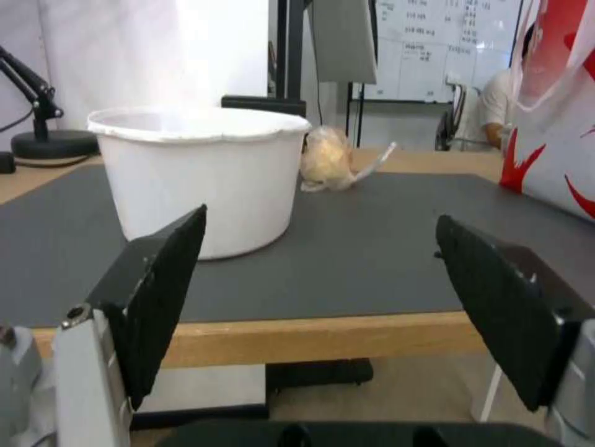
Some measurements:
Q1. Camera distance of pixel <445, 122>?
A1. roughly 238.7 cm

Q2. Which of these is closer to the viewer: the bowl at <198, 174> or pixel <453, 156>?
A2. the bowl at <198, 174>

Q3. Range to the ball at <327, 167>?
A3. roughly 47.7 cm

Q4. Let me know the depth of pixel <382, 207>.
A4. roughly 44.6 cm

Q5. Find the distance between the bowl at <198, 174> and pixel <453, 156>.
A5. roughly 78.8 cm

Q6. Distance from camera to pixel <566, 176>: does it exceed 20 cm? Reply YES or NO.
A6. YES

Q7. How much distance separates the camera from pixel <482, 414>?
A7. roughly 111.6 cm

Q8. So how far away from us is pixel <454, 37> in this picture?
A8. roughly 290.9 cm

